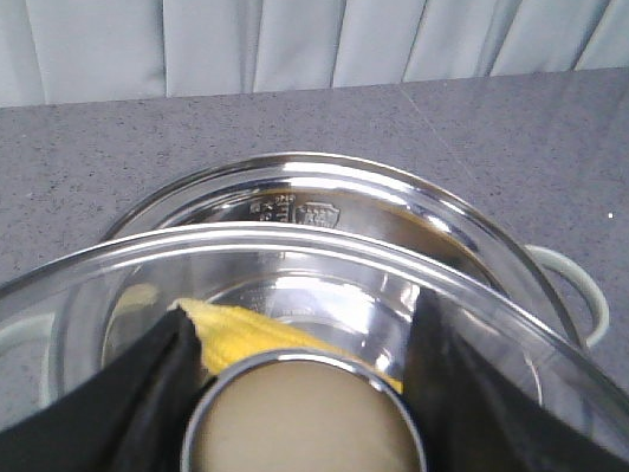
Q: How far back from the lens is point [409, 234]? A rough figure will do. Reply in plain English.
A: Its depth is about 34 centimetres.
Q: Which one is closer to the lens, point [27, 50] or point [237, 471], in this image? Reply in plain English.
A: Looks like point [237, 471].
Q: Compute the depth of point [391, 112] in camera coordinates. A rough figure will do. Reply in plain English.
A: About 65 centimetres from the camera.
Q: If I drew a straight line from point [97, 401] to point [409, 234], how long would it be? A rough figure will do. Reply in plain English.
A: Approximately 27 centimetres.
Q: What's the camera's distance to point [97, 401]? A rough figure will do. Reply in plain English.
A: About 8 centimetres from the camera.
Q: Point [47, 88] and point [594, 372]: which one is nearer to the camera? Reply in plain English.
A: Point [594, 372], by the look of it.
